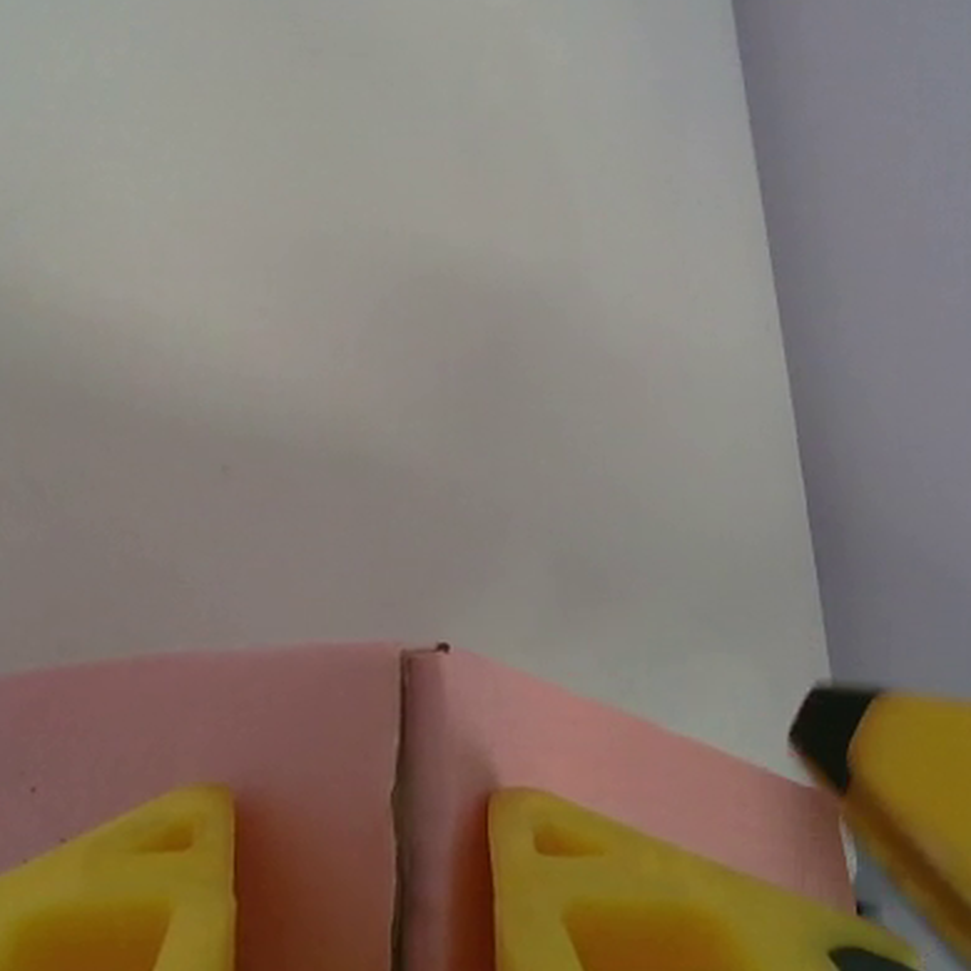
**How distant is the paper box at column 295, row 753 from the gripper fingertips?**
about 0.016 meters

